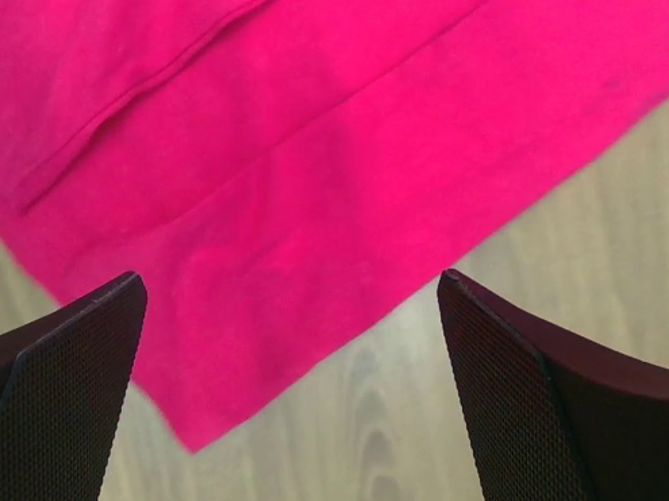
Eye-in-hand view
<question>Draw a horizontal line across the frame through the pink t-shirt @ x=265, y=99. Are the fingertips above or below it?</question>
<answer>below</answer>
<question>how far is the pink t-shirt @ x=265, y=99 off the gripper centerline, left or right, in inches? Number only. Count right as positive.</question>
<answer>-0.5</answer>
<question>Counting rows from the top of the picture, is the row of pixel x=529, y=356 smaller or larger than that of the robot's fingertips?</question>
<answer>larger</answer>
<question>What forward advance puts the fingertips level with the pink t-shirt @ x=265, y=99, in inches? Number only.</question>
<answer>4.3</answer>
